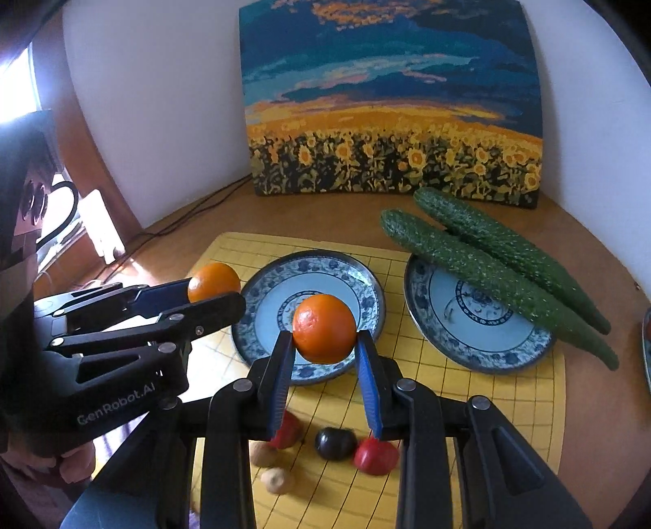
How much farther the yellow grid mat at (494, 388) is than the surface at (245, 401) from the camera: 0.089 m.
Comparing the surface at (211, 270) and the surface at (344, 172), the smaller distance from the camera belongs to the surface at (211, 270).
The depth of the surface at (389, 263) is 0.268 m.
